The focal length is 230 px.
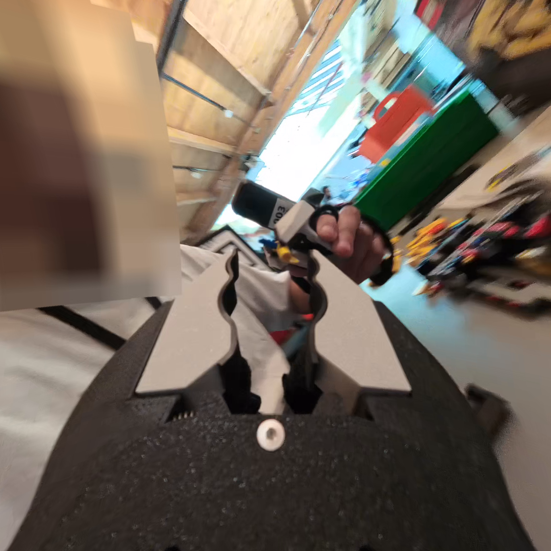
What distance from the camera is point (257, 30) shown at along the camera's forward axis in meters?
3.481

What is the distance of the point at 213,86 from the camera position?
142.79 inches

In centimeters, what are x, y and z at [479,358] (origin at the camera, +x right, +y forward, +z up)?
(13.4, 15.2, -5.4)

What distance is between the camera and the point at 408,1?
3.866 meters

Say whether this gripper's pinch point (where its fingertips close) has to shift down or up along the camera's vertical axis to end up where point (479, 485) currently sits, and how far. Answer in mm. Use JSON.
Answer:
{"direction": "down", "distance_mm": 57}

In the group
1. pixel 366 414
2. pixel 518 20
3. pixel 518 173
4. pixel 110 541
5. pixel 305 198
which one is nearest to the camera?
pixel 110 541

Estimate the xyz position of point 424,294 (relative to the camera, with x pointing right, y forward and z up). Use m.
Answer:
(0.161, 0.250, -0.020)

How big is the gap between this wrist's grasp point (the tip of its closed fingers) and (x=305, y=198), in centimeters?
7.6

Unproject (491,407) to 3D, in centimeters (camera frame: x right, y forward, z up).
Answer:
(11.1, 11.8, -6.7)

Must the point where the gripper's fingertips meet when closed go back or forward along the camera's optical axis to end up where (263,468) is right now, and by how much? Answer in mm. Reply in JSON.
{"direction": "back", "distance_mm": 107}

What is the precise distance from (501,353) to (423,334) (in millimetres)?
65

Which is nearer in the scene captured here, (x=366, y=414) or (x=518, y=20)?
(x=366, y=414)

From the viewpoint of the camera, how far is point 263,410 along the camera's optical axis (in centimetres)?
30.7

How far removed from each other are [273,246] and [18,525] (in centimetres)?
28.6

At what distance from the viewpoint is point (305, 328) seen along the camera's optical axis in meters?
0.561

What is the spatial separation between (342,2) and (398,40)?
60.96 inches

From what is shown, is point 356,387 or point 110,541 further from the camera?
point 356,387

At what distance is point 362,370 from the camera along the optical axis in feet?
0.219

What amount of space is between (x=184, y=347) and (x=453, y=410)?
0.076 meters

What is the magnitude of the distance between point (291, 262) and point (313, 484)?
0.387 ft

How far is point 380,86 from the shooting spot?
16.388 ft

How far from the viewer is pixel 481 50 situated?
14.33 inches

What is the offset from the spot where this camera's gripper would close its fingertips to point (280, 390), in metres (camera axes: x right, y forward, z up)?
(0.009, 0.188, -0.184)

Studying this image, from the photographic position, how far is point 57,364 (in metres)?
0.243

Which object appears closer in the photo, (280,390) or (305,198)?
(305,198)

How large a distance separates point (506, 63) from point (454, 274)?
410 mm

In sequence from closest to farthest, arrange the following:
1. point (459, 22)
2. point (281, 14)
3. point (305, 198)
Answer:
point (305, 198) → point (459, 22) → point (281, 14)
